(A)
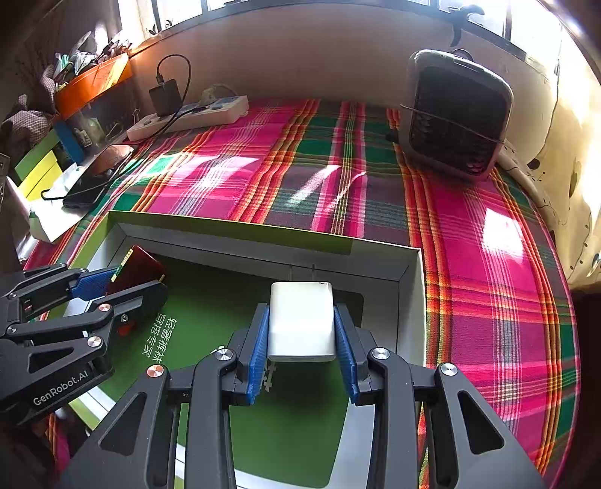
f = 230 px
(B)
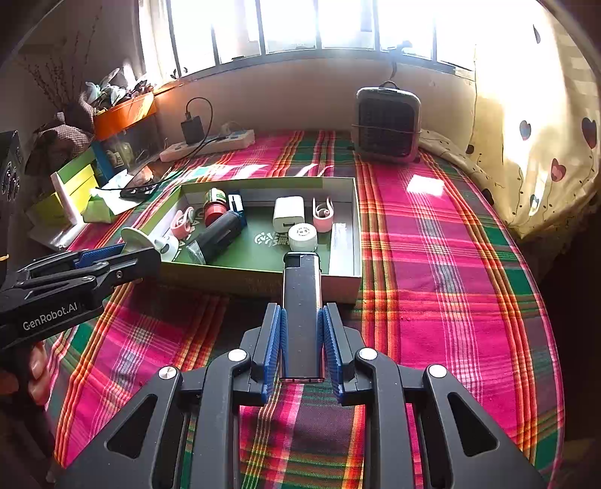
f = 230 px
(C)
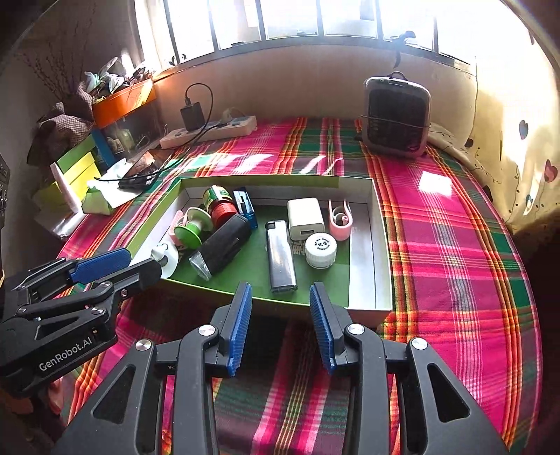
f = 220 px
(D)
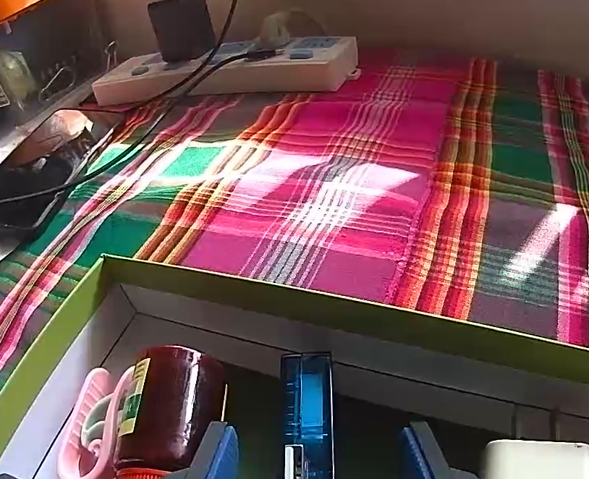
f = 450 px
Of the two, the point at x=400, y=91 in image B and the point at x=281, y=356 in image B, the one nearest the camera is the point at x=281, y=356 in image B.
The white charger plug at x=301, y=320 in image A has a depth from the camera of 0.11 meters.
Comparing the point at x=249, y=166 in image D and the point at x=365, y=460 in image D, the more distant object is the point at x=249, y=166 in image D.
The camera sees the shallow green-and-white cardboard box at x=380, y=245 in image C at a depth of 0.17 meters.
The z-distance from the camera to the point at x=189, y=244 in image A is 0.15 meters.
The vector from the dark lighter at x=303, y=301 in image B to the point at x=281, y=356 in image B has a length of 0.03 meters.
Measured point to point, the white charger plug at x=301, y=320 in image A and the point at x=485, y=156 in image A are 0.23 meters apart.
